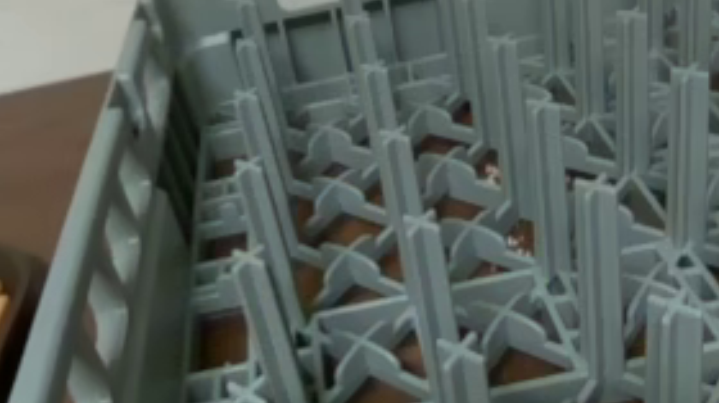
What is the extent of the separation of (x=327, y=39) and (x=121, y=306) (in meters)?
0.25

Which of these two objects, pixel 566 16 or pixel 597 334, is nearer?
pixel 597 334

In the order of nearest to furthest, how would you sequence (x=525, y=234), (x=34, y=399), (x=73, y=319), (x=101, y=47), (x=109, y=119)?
(x=34, y=399) → (x=73, y=319) → (x=109, y=119) → (x=525, y=234) → (x=101, y=47)

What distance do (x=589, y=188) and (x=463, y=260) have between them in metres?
0.10

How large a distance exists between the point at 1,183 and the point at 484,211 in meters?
0.30

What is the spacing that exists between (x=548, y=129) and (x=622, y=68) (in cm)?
8.0

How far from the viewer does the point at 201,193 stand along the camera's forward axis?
42.2 cm

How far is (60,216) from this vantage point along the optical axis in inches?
18.06

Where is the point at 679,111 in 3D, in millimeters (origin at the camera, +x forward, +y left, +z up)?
(302, -115, 33)

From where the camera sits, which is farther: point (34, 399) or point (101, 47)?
point (101, 47)

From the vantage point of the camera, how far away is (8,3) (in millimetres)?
570

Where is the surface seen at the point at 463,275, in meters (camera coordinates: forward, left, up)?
(0.344, -0.042, -0.030)

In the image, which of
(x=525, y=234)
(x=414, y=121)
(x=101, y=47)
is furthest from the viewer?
(x=101, y=47)

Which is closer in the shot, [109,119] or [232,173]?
[109,119]

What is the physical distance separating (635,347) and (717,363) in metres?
0.03

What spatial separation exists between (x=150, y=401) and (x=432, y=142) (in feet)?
0.72

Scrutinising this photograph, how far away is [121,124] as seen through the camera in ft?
1.07

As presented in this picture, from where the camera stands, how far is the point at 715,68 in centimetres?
44.2

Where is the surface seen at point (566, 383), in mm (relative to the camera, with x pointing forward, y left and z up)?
(285, -69, -60)

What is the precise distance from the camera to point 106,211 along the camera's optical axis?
28.7 cm

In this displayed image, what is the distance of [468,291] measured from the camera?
32.8 centimetres

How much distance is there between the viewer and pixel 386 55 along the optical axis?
1.579 feet

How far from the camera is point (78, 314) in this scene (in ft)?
0.79
